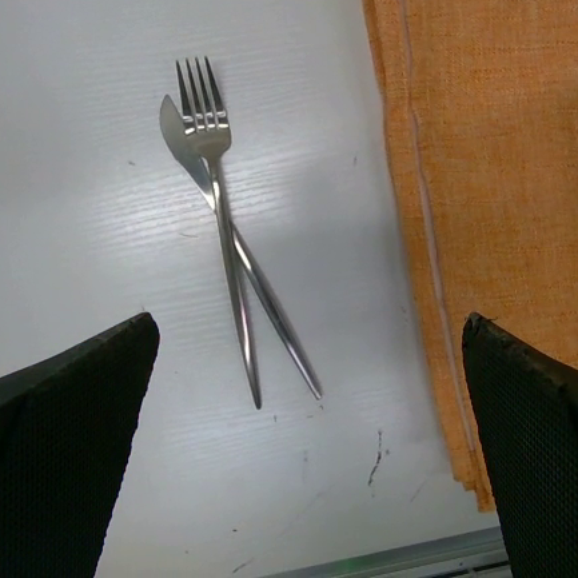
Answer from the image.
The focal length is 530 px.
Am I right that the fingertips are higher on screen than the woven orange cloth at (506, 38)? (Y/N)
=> N
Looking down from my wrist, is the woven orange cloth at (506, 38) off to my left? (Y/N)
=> N
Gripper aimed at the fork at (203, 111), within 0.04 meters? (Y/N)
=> N
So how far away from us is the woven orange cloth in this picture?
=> 0.310 meters
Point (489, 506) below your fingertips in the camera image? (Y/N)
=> Y
